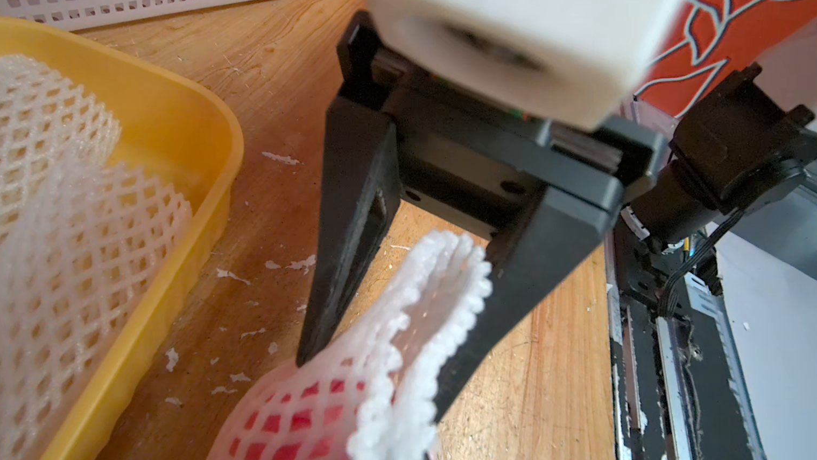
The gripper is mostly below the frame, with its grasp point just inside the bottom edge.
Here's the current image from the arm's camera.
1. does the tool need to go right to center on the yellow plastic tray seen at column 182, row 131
No
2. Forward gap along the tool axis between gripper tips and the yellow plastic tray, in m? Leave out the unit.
0.166
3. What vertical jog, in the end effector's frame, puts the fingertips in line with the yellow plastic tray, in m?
up by 0.047
